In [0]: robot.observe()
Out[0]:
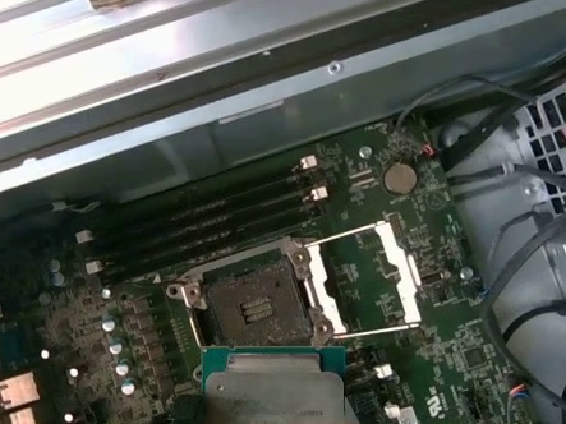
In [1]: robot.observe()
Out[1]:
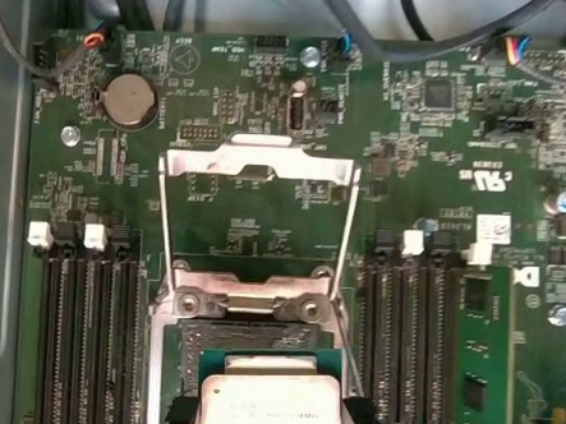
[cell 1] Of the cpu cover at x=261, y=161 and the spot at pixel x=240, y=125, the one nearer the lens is the cpu cover at x=261, y=161.
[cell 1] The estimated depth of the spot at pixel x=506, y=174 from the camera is 20.6cm.
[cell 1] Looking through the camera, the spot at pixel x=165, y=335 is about 19.0cm away.
